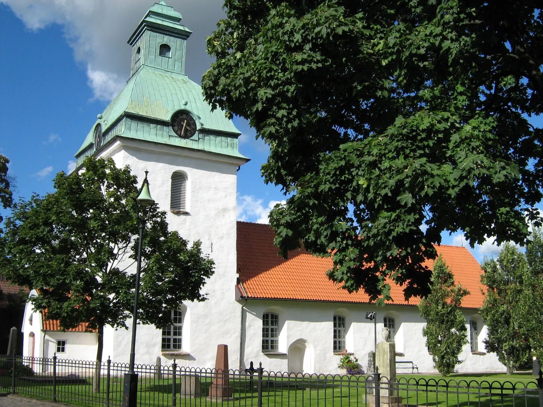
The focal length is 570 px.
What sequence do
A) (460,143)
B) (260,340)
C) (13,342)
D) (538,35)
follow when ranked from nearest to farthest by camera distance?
(460,143)
(538,35)
(13,342)
(260,340)

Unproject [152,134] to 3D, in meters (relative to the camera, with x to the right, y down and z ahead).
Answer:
(-4.97, -2.89, 23.67)

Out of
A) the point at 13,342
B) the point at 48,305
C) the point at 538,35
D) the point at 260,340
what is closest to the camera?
the point at 538,35

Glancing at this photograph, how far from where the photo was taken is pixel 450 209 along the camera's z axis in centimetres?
887

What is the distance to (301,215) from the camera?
10.9 meters

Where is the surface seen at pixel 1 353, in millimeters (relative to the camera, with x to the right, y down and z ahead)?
(-14399, 7996, 30297)

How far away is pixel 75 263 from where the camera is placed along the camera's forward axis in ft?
52.1

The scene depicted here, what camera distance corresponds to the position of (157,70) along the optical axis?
1041 inches

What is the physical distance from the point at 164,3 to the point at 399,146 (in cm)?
2240

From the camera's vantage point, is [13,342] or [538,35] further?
[13,342]

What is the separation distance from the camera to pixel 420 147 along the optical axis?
28.8 ft

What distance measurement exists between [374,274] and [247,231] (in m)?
17.2

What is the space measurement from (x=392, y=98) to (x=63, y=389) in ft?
36.5

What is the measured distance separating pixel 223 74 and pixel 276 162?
7.23 ft

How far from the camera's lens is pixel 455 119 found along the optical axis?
28.9 ft

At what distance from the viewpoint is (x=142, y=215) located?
48.3ft

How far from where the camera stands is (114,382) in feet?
61.0

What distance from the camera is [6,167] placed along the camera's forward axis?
33.2 metres

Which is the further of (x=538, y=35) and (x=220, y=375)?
(x=220, y=375)

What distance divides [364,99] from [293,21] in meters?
1.81

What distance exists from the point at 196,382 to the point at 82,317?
3.61 meters

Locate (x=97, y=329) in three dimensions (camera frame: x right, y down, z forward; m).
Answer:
(-5.03, 3.64, 16.42)

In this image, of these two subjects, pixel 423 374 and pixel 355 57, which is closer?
pixel 355 57
